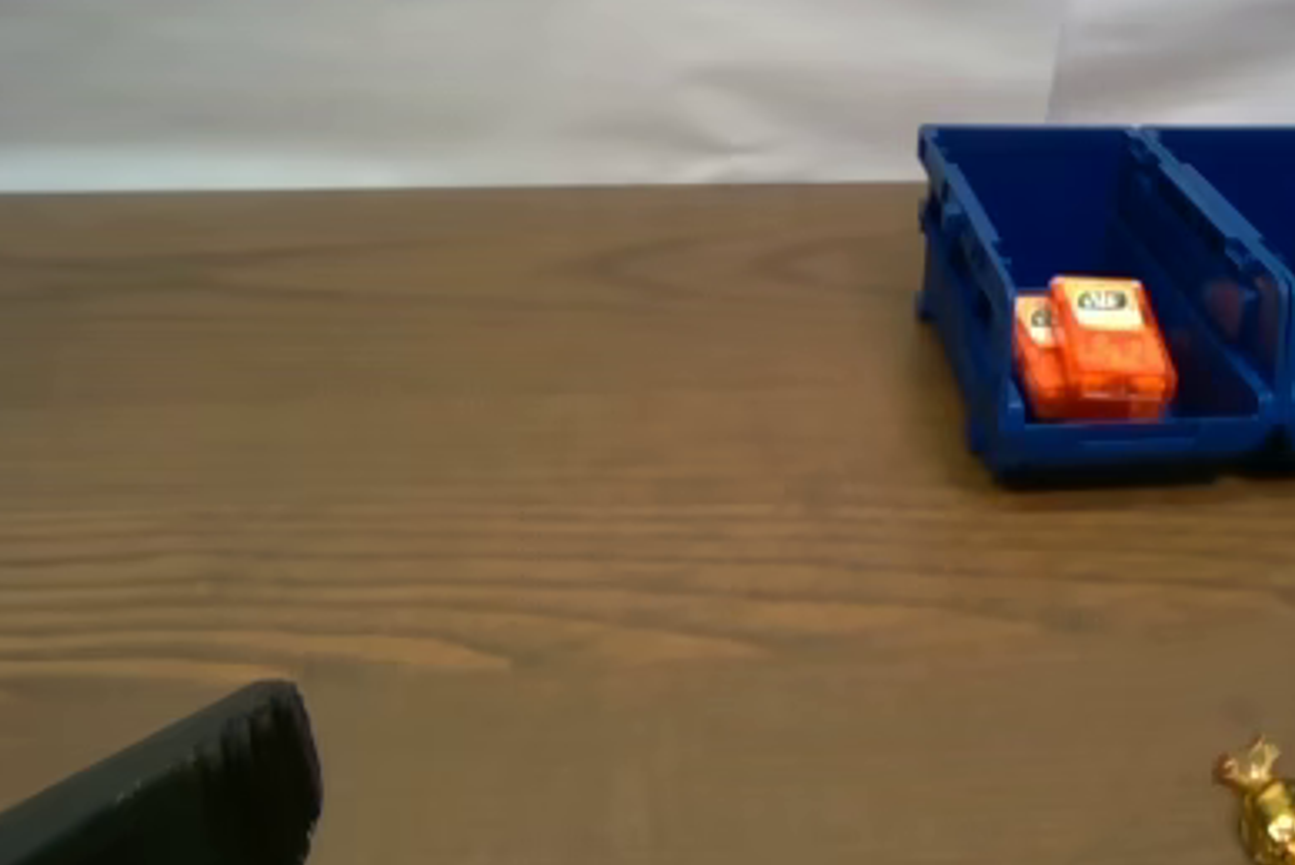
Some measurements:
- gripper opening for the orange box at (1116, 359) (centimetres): 3.7
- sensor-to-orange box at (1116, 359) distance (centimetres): 38.5
